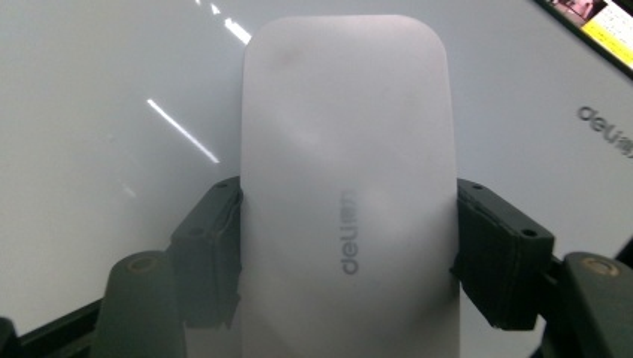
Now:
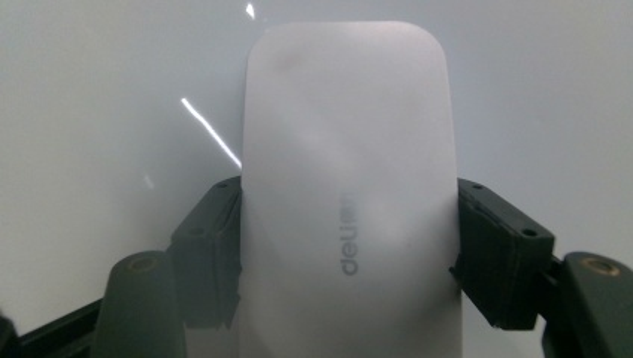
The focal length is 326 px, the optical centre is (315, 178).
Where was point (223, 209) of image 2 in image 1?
on the gripper
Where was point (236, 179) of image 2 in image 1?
on the gripper
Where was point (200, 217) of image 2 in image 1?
on the gripper
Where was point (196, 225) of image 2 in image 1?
on the gripper
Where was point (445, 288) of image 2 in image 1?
moved
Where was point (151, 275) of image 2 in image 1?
on the gripper
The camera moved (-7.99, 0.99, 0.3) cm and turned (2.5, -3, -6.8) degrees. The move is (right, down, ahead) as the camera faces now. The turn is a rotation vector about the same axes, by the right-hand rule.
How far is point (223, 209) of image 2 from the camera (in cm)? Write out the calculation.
In image 1: it moves with the camera, so can't triangulate
Depth ≈ 7.9 cm
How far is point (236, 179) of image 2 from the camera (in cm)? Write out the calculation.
In image 1: it moves with the camera, so can't triangulate
Depth ≈ 9.3 cm
